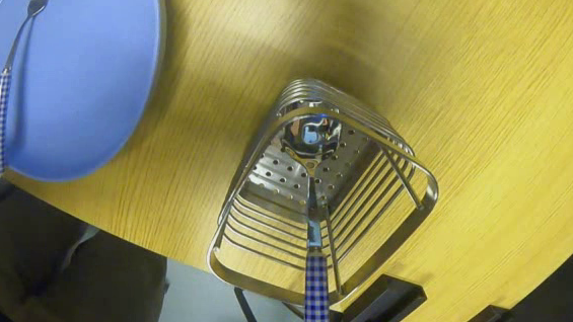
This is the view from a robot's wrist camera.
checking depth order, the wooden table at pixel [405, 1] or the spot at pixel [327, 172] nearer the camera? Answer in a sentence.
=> Comparing the wooden table at pixel [405, 1] with the spot at pixel [327, 172], the nearer to the camera is the wooden table at pixel [405, 1].
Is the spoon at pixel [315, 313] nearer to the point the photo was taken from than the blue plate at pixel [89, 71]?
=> Yep
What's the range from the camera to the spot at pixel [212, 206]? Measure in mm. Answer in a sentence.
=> In camera coordinates, the spot at pixel [212, 206] has a depth of 260 mm.
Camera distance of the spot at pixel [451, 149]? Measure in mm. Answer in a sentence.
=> The spot at pixel [451, 149] lies at roughly 225 mm from the camera.
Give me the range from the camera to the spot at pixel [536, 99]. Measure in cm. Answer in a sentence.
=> In camera coordinates, the spot at pixel [536, 99] has a depth of 19.8 cm.
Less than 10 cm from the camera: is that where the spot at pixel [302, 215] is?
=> Nope
